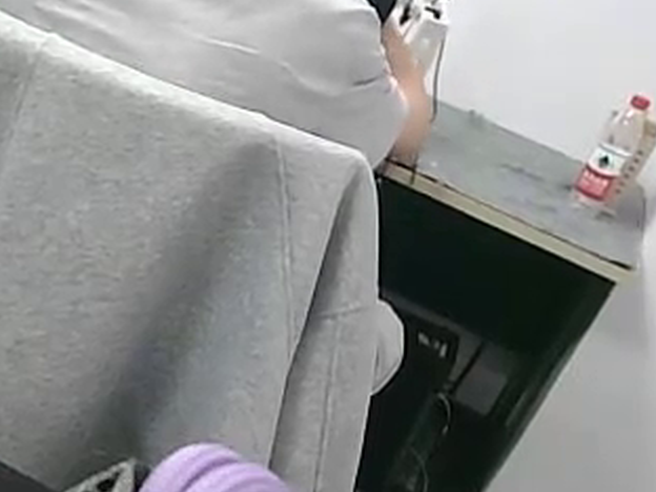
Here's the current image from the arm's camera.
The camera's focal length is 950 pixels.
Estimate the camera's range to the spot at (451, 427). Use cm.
Estimated at 214.7 centimetres.

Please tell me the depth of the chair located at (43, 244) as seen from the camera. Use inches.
29.9 inches, roughly.

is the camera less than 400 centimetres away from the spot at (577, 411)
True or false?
true

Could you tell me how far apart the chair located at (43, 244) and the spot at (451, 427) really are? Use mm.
About 1531 millimetres, straight-line.

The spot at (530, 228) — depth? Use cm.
That's 171.9 centimetres.

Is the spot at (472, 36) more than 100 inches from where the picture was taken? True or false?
false

